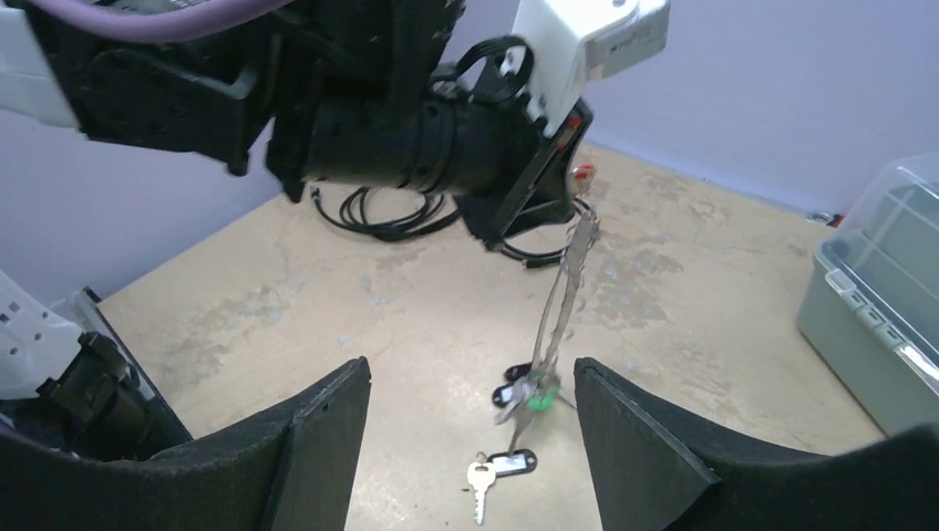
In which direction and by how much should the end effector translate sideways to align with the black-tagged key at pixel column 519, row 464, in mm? 41 millimeters right
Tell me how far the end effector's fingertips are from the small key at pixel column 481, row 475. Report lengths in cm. Roughly 33.9 centimeters
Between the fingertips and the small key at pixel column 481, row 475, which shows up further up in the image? The fingertips
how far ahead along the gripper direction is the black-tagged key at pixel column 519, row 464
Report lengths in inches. Roughly 3.7 inches
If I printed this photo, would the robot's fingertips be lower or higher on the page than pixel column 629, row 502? Higher
